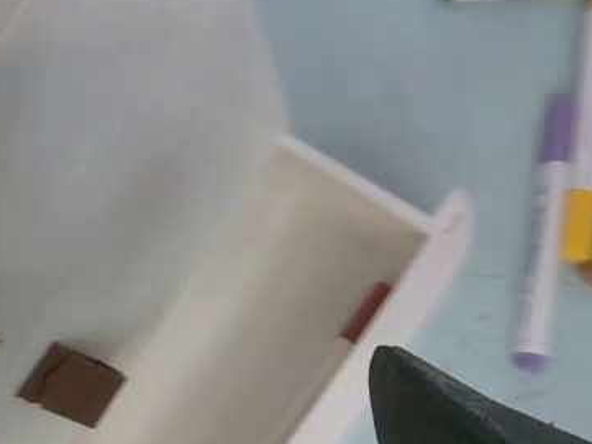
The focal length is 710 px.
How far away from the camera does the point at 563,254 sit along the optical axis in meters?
0.321

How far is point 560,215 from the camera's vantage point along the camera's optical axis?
1.067ft

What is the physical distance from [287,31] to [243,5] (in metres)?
0.179

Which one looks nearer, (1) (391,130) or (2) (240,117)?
(2) (240,117)

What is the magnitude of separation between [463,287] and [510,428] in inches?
9.16

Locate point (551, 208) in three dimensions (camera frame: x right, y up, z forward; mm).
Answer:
(108, 5, 327)

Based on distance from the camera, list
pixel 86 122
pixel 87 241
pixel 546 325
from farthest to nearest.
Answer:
1. pixel 546 325
2. pixel 87 241
3. pixel 86 122

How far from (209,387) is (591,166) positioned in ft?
0.639

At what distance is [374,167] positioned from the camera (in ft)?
1.160

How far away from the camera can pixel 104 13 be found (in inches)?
6.03

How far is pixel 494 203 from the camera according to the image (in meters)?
0.340

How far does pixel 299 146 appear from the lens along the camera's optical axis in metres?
0.279

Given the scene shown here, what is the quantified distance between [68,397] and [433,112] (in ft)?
0.746

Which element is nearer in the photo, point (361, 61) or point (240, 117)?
point (240, 117)

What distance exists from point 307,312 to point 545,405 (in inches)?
4.21

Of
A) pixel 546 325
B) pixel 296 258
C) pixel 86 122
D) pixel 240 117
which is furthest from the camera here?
pixel 296 258

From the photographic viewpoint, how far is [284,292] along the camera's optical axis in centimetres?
33.9

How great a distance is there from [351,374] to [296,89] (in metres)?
0.174

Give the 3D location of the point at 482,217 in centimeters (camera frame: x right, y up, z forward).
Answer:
(8.3, 0.1, 33.9)

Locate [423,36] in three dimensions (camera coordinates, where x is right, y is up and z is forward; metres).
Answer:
(0.061, 0.091, 0.371)

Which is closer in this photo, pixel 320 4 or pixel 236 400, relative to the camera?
pixel 236 400

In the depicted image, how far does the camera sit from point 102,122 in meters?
0.170

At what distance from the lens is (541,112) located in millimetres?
350
